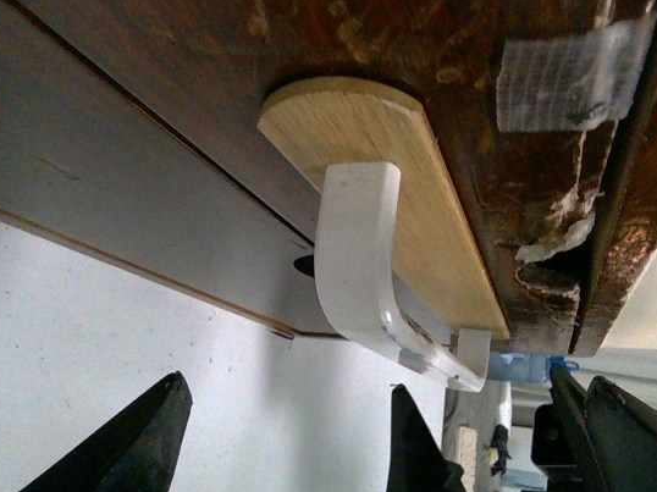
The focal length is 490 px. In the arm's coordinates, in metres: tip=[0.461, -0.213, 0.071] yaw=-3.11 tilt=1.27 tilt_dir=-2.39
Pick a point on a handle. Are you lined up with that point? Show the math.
Handle: at (358, 271)
Going straight down, the gripper lands: left of the picture
Error right in the picture ≈ -0.020 m, ignoring height (the point only appears right of the landing spot because of the viewpoint)
Error up in the picture ≈ 0.020 m
Picture right, in the arm's axes = (cos(yaw), sin(yaw)) = (cos(-3.11), sin(-3.11)) = (-1.000, -0.032)
Picture up, in the arm's axes = (-sin(yaw), cos(yaw)) = (0.032, -1.000)
Move = error right × picture right + error up × picture up = -0.020 × (-1.000, -0.032) + 0.020 × (0.032, -1.000) = (0.021, -0.019) m
New position = tip + move = (0.461, -0.213) + (0.021, -0.019) = (0.482, -0.232) m
Distance to move = √(0.021² + (-0.019)²) = 0.028 m
Lined up (within 0.02 m)? 0.028 ≥ 0.02, so no
